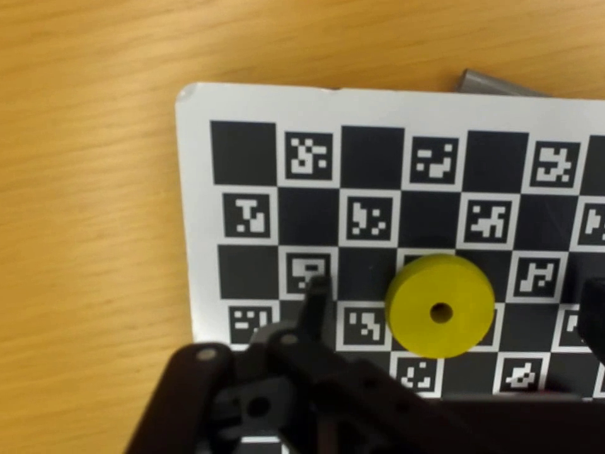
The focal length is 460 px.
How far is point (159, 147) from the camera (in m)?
0.161
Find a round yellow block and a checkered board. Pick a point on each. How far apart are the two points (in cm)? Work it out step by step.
Round yellow block: at (440, 297), depth ~ 15.2 cm
Checkered board: at (345, 181), depth ~ 14.9 cm
Offset across the image ~ 4.9 cm
Depth offset = 15.2 - 14.9 = 0.3 cm
Distance = sqrt(offset across the image**2 + depth offset**2) = sqrt(4.9**2 + 0.3**2) = 4.9 cm
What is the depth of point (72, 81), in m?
0.155
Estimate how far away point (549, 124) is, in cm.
14.7
